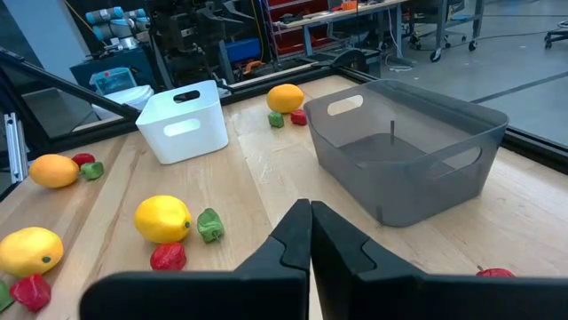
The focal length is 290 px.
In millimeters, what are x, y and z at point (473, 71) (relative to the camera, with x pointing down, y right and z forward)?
(-1003, 2088, 3150)

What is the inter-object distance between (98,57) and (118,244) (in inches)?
109.71

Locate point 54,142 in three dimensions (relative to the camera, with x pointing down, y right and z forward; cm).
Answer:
(-4.6, -54.4, 66.9)

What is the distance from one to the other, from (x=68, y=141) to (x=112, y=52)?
227.8cm

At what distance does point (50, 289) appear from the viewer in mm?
290

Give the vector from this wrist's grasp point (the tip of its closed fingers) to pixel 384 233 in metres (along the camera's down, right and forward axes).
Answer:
(0.050, 0.086, 0.168)

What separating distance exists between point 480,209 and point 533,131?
7.507 feet

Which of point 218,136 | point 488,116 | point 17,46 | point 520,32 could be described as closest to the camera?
point 488,116

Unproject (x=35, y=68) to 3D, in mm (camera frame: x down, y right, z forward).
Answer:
(-190, -511, 580)

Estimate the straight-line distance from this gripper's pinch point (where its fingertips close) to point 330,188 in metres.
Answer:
0.25

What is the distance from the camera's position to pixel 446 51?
4000mm

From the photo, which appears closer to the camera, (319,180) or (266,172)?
(319,180)

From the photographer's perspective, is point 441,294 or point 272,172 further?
point 272,172

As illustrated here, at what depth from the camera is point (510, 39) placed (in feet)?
12.77

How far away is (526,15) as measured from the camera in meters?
4.46

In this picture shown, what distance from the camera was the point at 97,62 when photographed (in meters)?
2.40

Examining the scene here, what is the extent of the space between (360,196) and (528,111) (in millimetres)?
2663

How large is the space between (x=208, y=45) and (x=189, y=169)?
229 millimetres

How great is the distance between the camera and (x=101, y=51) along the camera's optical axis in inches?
102.65

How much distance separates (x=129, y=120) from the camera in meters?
0.69

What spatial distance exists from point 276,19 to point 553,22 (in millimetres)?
3831

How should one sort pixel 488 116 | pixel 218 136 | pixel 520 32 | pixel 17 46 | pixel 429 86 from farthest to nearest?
pixel 520 32 → pixel 17 46 → pixel 429 86 → pixel 218 136 → pixel 488 116

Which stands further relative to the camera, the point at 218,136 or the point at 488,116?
the point at 218,136

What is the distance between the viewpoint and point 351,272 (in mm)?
60

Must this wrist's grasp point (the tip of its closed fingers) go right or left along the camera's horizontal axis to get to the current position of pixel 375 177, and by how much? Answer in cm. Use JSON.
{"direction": "right", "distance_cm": 6.9}

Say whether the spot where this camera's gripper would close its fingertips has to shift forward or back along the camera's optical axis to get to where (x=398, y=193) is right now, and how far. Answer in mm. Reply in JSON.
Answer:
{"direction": "forward", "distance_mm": 145}

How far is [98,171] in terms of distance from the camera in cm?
50.3
